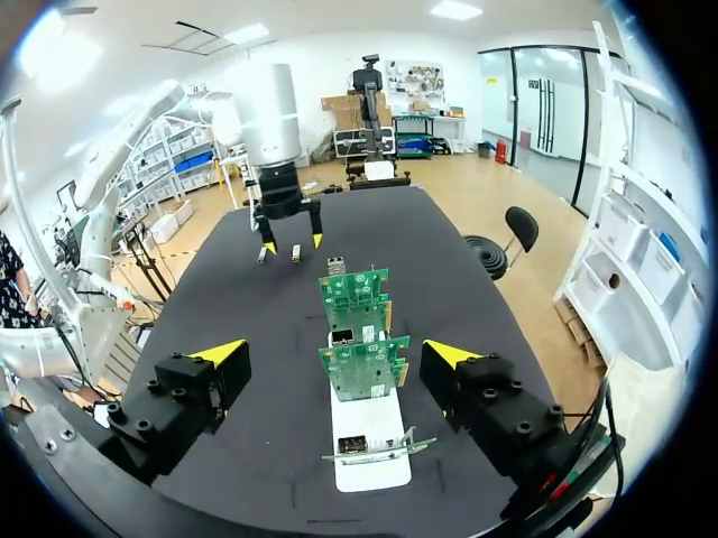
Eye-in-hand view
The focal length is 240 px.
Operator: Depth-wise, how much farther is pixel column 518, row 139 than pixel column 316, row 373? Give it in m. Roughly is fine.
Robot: 2.60 metres.
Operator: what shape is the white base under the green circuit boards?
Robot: it's a long rectangle with rounded corners.
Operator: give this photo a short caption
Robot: robot grippers around circuit boards in a lab
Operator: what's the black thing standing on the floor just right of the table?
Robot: a chair with a round seat
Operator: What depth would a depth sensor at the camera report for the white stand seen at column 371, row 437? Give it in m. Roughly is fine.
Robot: 0.21 metres.
